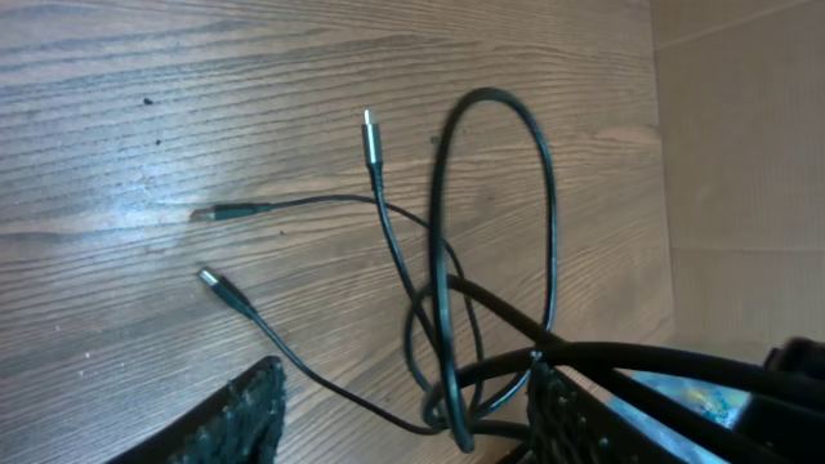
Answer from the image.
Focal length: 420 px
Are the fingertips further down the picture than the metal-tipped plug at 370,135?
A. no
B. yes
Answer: B.
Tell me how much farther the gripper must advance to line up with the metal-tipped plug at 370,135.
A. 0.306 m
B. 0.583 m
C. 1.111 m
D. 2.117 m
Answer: A.
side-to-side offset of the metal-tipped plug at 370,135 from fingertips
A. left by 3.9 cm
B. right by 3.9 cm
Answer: A.
